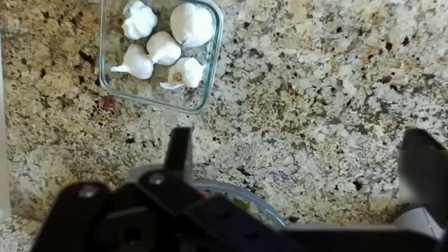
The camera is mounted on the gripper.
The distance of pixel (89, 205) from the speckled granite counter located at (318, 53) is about 49 centimetres.
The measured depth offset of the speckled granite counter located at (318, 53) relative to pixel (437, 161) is 41 centimetres.
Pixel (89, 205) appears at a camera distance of 10 centimetres.
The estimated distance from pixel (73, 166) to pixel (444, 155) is 70 centimetres.
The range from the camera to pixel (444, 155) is 13 centimetres.
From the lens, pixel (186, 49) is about 57 centimetres away.
